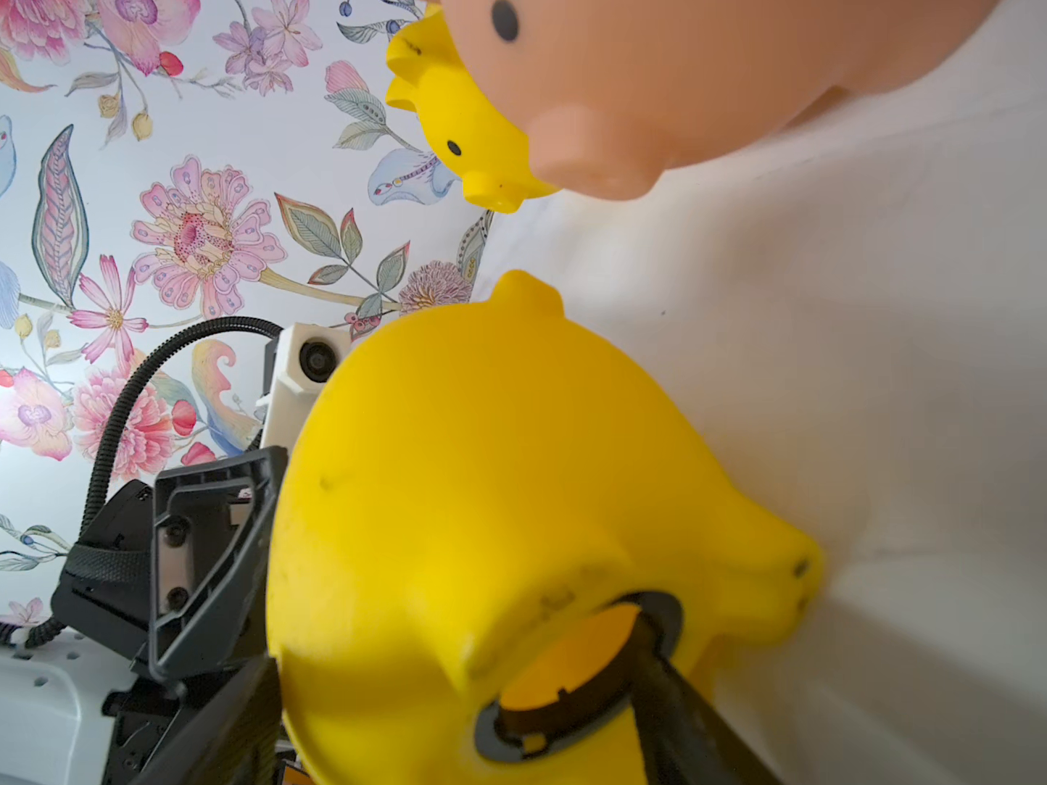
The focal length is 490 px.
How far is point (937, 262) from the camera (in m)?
0.08
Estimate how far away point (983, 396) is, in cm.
7.1
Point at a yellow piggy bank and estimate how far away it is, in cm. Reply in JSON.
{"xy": [483, 486], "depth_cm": 7.2}
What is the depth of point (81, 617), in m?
0.21
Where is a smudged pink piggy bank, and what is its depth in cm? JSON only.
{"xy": [639, 84], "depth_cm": 8.9}
